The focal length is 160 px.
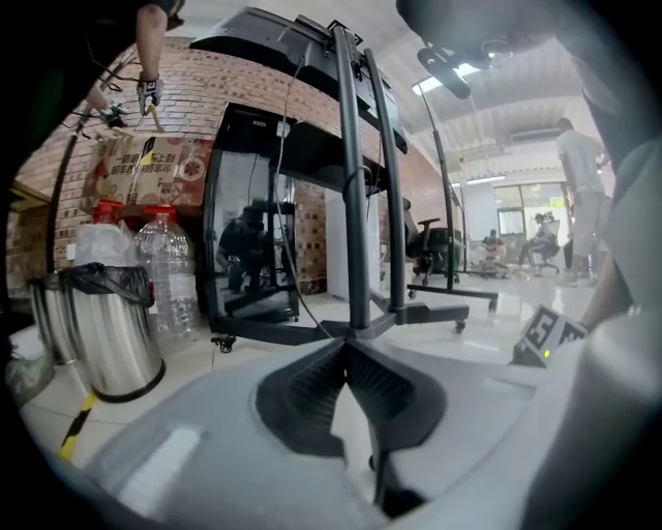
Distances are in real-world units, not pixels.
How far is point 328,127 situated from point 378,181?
1.281m

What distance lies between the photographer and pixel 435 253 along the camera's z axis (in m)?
1.497

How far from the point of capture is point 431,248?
55.87 inches

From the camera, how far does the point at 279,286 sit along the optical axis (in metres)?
0.647

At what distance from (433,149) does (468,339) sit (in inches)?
161.37

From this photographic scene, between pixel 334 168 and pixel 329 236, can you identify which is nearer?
pixel 334 168

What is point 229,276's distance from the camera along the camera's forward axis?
52.4 centimetres

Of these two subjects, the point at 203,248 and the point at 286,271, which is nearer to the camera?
the point at 203,248

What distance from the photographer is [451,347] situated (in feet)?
1.323

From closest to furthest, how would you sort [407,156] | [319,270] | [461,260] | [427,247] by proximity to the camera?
[319,270] < [427,247] < [461,260] < [407,156]

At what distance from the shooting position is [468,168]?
9.772 feet

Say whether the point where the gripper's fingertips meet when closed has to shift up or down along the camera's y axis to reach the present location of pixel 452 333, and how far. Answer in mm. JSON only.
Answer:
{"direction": "down", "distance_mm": 220}

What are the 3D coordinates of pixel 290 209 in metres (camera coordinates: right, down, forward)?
(-0.201, -0.240, 0.666)

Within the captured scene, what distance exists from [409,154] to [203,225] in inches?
115.62

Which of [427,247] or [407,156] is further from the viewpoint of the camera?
[407,156]

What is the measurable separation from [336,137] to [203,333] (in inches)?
32.35

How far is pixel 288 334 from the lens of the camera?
40.1cm

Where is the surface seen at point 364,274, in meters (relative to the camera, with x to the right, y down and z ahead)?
(0.067, 0.027, 0.342)

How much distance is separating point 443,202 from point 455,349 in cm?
420.4

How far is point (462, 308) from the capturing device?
452mm

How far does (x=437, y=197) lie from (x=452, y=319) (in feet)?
11.795

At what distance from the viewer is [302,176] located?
0.507m

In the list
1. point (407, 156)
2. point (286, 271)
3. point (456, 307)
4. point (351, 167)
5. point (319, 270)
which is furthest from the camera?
point (407, 156)

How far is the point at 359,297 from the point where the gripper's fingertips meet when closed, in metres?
0.238

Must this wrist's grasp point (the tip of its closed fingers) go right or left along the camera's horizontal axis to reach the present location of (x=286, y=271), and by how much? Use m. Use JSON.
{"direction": "left", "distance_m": 0.222}

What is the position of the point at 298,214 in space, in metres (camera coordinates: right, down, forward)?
(-0.270, -0.358, 1.111)

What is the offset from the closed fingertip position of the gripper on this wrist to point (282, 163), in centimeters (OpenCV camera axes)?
(-17.0, -36.6, 31.5)
